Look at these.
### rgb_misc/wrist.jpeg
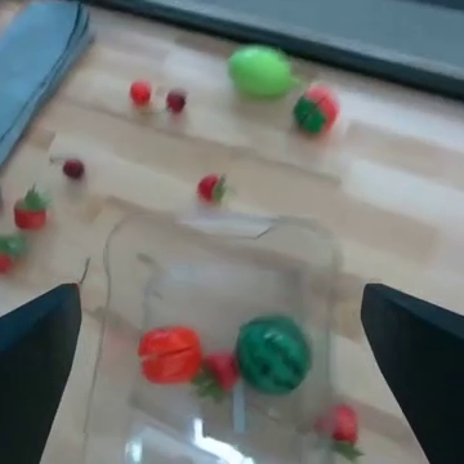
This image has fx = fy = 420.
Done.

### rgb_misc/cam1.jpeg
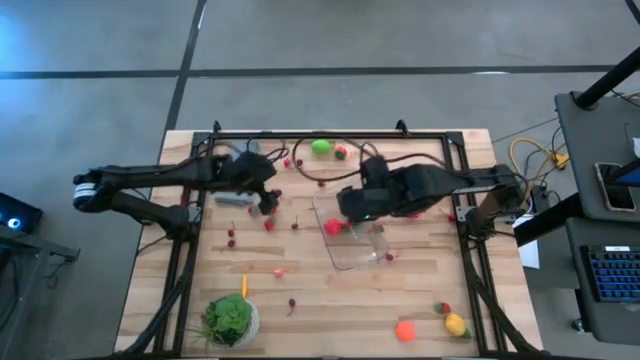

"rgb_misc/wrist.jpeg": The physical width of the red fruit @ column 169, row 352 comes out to 5 cm.
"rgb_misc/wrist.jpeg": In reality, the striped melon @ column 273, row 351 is 6 cm wide.
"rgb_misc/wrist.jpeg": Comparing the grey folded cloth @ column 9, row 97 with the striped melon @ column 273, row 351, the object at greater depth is the grey folded cloth.
